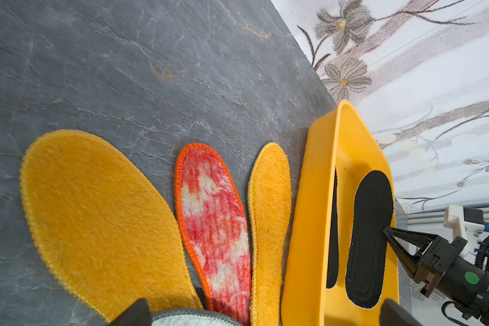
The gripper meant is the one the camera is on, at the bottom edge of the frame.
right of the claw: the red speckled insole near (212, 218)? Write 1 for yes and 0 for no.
0
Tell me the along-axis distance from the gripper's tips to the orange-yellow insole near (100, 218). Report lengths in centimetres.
7
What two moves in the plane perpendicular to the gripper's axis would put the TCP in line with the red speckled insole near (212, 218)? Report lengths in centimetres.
5 left, 4 down
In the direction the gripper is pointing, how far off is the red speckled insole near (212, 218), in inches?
5
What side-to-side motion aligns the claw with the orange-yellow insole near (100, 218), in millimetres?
117 left
